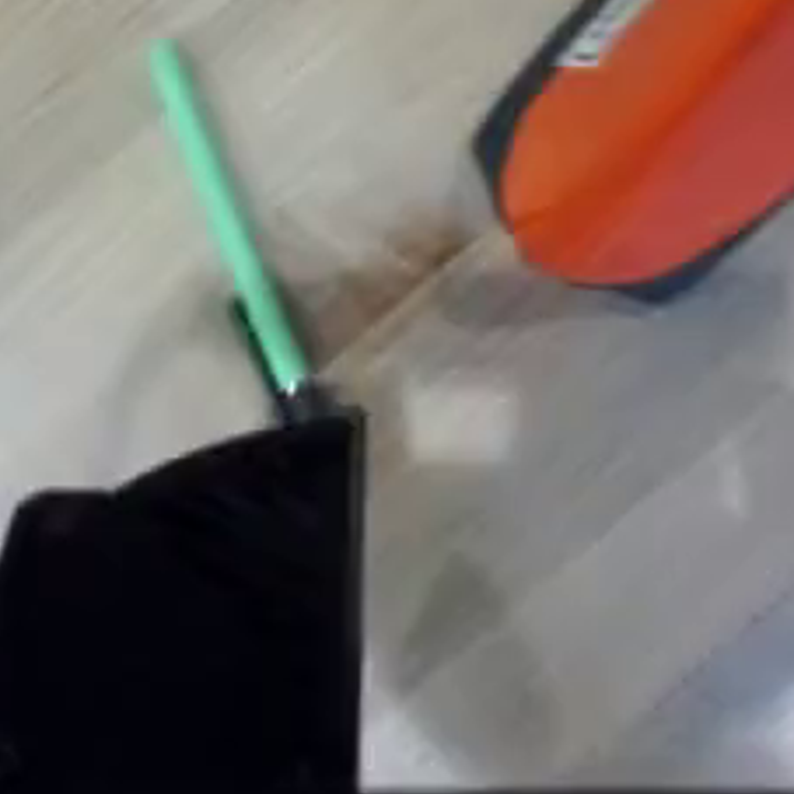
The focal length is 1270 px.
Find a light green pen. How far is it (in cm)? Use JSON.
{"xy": [169, 68], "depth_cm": 38.3}
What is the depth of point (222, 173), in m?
0.382
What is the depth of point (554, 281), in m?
0.380
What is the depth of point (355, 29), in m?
0.388
